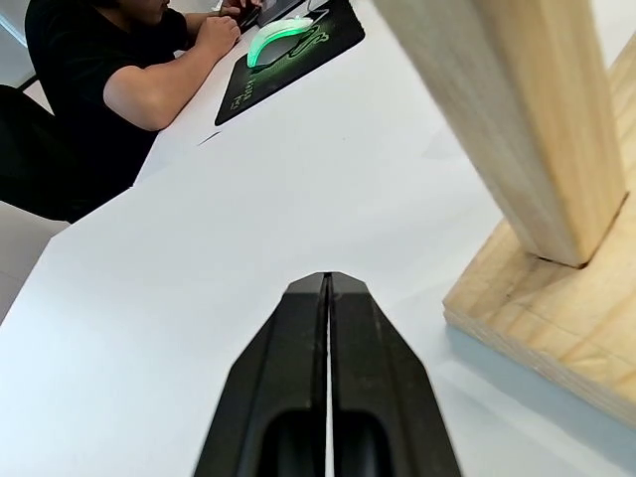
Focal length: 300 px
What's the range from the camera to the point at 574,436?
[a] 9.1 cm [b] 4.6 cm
a
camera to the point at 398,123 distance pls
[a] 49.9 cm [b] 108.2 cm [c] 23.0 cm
c
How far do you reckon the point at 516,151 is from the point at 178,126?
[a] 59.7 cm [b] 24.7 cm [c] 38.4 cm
a
